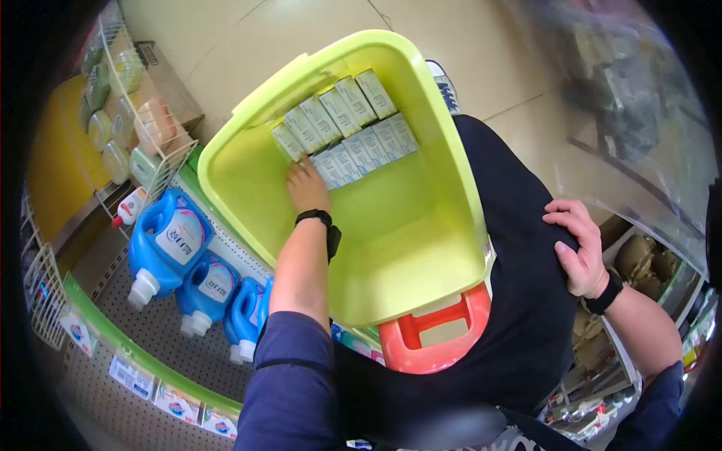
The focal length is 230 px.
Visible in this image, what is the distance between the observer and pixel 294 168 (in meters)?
0.493

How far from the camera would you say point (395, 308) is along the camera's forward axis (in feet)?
1.720

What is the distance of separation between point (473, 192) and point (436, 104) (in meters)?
0.145

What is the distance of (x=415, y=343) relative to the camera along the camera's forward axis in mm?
748

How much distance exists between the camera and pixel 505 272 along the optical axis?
0.295 m

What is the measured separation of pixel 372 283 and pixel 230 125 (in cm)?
49.2

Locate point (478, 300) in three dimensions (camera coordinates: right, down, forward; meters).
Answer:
(0.248, 0.151, 0.490)

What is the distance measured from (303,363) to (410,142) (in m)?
0.461

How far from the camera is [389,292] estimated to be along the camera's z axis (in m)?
0.565

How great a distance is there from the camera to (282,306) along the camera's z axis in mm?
249

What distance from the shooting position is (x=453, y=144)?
27.9 cm

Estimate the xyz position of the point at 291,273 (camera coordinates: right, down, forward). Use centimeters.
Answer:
(-10.7, 4.8, 28.4)

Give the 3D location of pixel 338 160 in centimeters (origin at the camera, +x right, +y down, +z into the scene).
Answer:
(-7.9, -16.9, 49.7)

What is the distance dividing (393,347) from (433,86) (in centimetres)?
50.9

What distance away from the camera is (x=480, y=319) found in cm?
45.7

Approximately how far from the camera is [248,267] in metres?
0.577

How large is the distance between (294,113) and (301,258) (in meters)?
0.270
